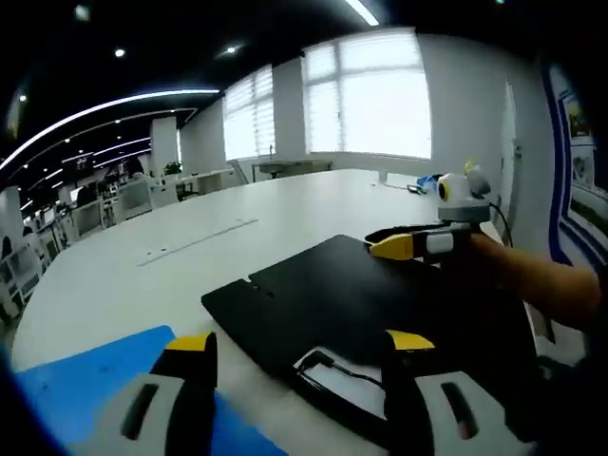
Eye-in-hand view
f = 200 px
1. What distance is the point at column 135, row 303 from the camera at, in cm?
19.6
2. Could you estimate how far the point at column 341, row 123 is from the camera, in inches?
87.9
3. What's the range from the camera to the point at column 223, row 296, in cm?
18.0
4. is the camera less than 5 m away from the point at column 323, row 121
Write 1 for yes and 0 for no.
1
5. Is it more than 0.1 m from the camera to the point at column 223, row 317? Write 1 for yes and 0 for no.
1
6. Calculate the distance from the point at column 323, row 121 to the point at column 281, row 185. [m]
2.010
